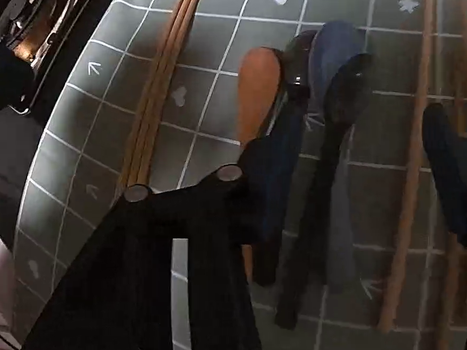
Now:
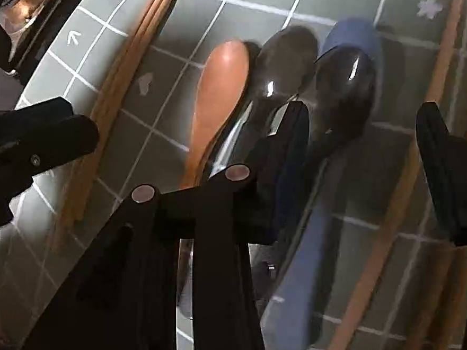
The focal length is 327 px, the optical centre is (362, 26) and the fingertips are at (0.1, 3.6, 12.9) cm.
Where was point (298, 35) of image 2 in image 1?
[310, 38]
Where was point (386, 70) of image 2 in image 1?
[383, 54]
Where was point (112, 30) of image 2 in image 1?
[132, 57]
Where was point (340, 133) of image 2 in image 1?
[350, 112]
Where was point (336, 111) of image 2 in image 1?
[344, 96]
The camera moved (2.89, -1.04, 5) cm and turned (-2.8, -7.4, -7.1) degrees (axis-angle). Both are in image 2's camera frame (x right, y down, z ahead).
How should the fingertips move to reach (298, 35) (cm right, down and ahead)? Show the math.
Match in image 1: (310, 38)
Lens distortion: small
Without the rotation = (310, 38) rotated by (2.8, 7.4, 7.1) degrees = (352, 18)
Parallax in x = 352 - 298 = 54 px
Pixels from centre = 352 - 362 = -10 px
Depth = (focal length · move right - pixels from centre · move ahead) / parallax = (327 · 2.89 - (-10) · 5) / 54 = (945.03 - (-50)) / 54 = 995.03 / 54 = 18.4 cm
Right of the camera = (x - centre x) · depth / focal length = (298 - 362) · 18.4 / 327 = -3.6 cm
Down from the camera = (y - centre y) · depth / focal length = (35 - 26) · 18.4 / 327 = 0.5 cm
Offset = (right, down, depth) - fingertips = (-3.6, 0.5, 18.4) - (0.1, 3.6, 12.9) = (-3.7, -3.1, 5.5) cm
Between the fingers? no
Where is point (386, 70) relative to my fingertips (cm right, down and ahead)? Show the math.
Match in image 1: (383, 54)
Lens distortion: small
Without the rotation = (383, 54) rotated by (2.8, 7.4, 7.1) degrees = (423, 43)
Parallax in x = 423 - 386 = 37 px
Pixels from centre = 423 - 362 = 61 px
Depth = (focal length · move right - pixels from centre · move ahead) / parallax = (327 · 2.89 - 61 · 5) / 37 = (945.03 - 305) / 37 = 640.03 / 37 = 17.3 cm
Right of the camera = (x - centre x) · depth / focal length = (386 - 362) · 17.3 / 327 = 1.3 cm
Down from the camera = (y - centre y) · depth / focal length = (70 - 26) · 17.3 / 327 = 2.3 cm
Offset = (right, down, depth) - fingertips = (1.3, 2.3, 17.3) - (0.1, 3.6, 12.9) = (1.2, -1.3, 4.4) cm
Between the fingers? no
